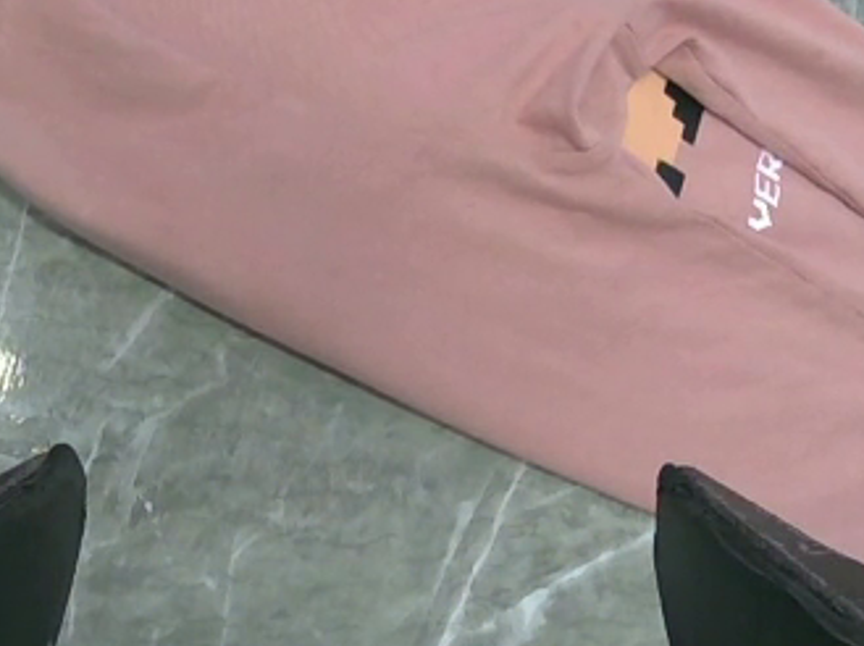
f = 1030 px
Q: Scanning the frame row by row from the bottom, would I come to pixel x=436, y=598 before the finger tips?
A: Yes.
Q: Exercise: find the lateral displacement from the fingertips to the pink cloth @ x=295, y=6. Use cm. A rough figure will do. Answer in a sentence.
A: For the fingers to line up with the pink cloth, the hand should shift 3 centimetres left.
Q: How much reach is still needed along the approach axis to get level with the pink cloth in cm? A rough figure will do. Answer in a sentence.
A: In the pointing direction, the distance still to close between the jaws and the pink cloth is 23 centimetres.
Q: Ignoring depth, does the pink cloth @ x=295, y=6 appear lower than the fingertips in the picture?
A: No.
